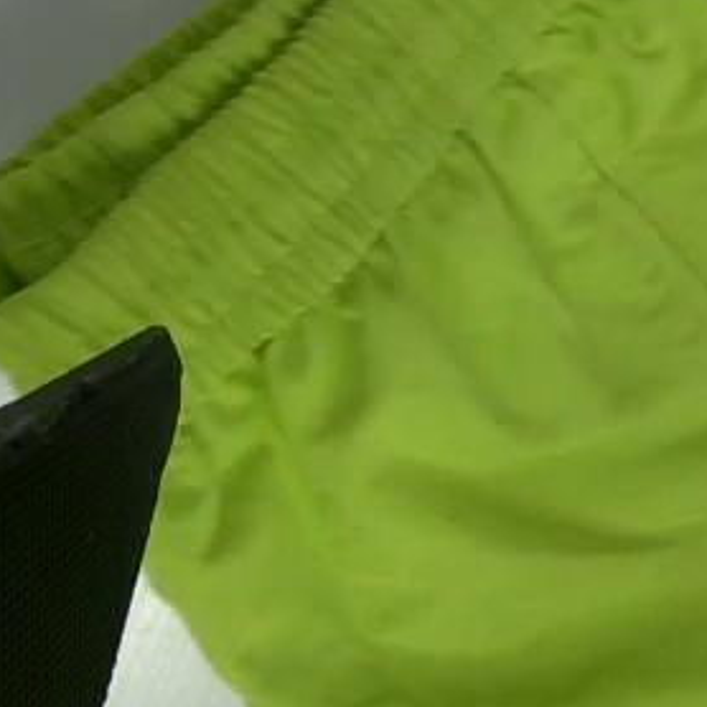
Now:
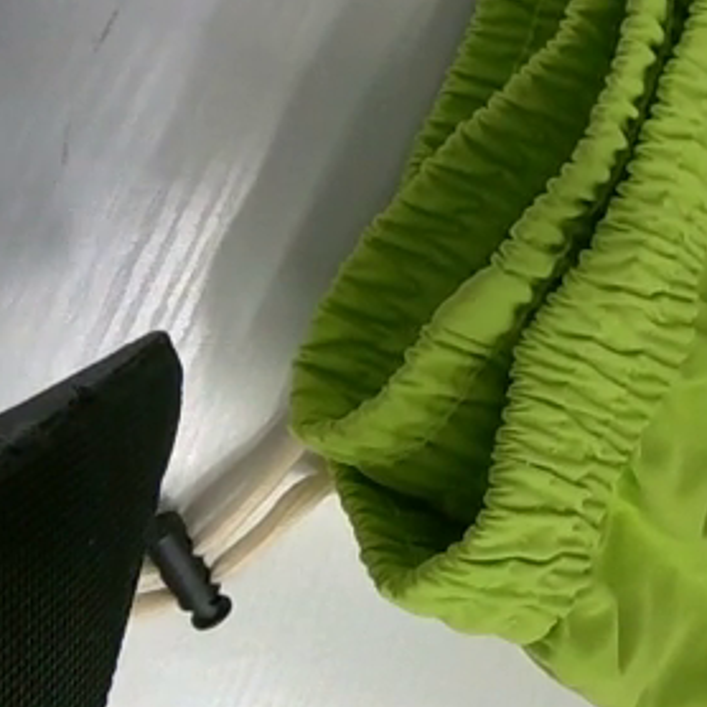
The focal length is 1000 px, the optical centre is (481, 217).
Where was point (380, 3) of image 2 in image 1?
out of view
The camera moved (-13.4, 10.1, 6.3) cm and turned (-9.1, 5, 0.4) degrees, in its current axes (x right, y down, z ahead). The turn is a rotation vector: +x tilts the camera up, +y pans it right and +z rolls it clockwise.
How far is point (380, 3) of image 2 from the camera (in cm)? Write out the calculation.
Match in image 1: out of view, so can't triangulate
Depth: about 17.9 cm
